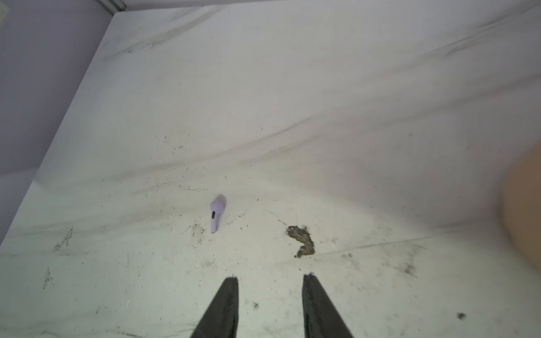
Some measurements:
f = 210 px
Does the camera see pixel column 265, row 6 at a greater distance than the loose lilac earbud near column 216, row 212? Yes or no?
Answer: Yes.
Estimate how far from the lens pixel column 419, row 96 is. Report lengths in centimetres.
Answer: Roughly 20.1 cm from the viewpoint.
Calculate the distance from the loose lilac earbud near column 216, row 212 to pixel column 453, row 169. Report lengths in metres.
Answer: Estimated: 0.225 m.
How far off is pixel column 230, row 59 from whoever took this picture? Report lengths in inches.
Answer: Around 11.8 in.
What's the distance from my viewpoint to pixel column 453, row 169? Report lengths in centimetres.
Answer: Roughly 17.8 cm.
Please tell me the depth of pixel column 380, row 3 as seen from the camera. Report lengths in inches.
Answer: Maybe 9.4 in.
